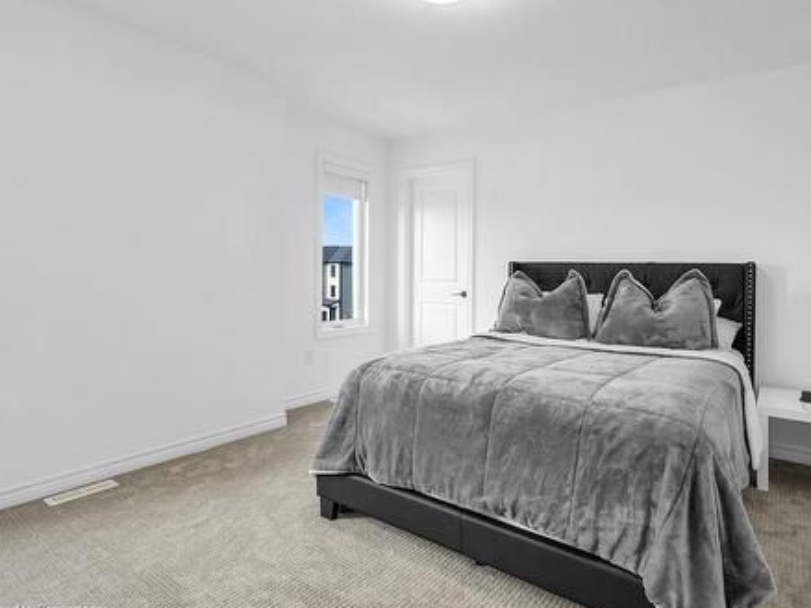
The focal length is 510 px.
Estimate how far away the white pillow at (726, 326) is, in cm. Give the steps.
Opposite edges: (720, 299), (725, 349)
Physical size ≈ 31.5 cm
Size in pixels = √((725 − 720)² + (349 − 299)²) = 50 px
Depth = focal length × physical size / size in pixels = 510 × 31.5 / 50 = 321.3 cm
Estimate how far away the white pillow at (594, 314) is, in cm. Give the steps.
Opposite edges: (592, 293), (592, 335)
Physical size ≈ 29.1 cm
Size in pixels = 335 − 293 = 42 px
Depth = focal length × physical size / size in pixels = 510 × 29.1 / 42 = 353.4 cm
